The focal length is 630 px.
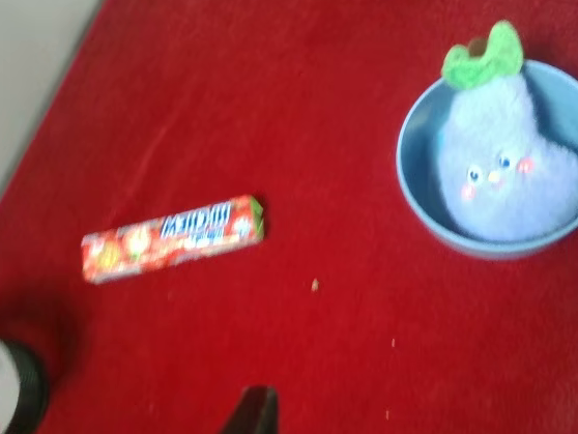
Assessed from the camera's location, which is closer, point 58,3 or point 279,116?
point 279,116

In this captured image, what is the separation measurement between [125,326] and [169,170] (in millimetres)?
120

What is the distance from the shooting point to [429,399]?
1.252ft

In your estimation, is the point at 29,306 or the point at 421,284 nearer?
the point at 421,284

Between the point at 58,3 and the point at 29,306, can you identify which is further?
the point at 58,3

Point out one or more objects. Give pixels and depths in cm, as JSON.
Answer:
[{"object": "bowl", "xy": [414, 176], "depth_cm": 41.3}]

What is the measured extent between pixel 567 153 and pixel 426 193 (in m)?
0.088

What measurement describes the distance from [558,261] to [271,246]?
0.184 meters

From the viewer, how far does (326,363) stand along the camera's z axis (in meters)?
0.404

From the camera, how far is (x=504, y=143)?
1.281ft

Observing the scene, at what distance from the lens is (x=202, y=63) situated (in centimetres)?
48.3

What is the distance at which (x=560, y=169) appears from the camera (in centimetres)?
37.8

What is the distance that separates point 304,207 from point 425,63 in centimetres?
13.5

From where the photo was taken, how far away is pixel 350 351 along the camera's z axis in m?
0.402

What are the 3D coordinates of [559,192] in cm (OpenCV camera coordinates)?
(16.3, -1.5, 37.6)

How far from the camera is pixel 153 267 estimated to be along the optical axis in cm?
45.7

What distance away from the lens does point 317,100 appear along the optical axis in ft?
1.485

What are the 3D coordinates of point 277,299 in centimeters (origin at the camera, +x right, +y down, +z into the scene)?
(-0.8, 5.6, 42.3)
